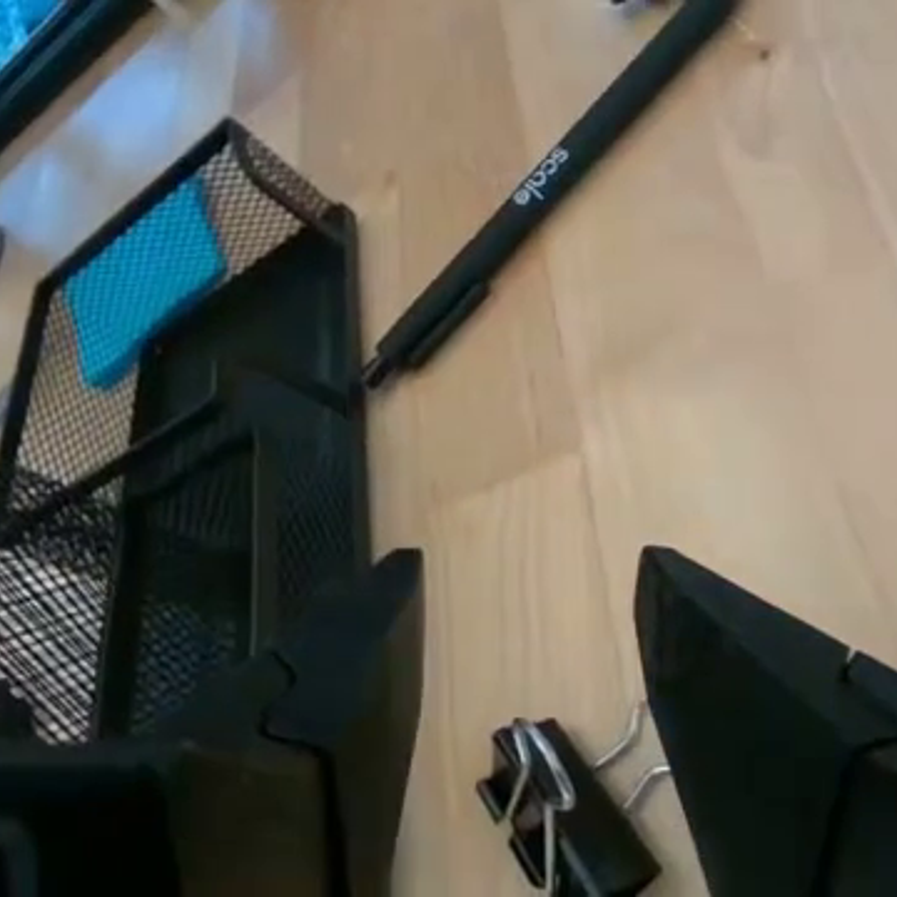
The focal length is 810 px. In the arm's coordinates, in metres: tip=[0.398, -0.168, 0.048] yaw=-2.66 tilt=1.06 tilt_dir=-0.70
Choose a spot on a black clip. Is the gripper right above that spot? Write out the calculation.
Black clip: at (559, 796)
Spot straight below the gripper: (661, 698)
Offset right in the image: about -0.020 m
Offset up in the image: about -0.015 m
Image right, in the arm's axes = (cos(yaw), sin(yaw)) = (cos(-2.66), sin(-2.66)) = (-0.886, -0.463)
Image up, in the arm's axes = (-sin(yaw), cos(yaw)) = (0.463, -0.886)
Move = offset right * image right + offset up * image up = -0.020 * (-0.886, -0.463) + (-0.015) * (0.463, -0.886) = (0.011, 0.023) m
New position = tip + move = (0.398, -0.168) + (0.011, 0.023) = (0.409, -0.145) m
Length of the move = sqrt(0.011^2 + 0.023^2) = 0.025 m
Lined up (within 0.02 m)? 0.025 >= 0.02, so no
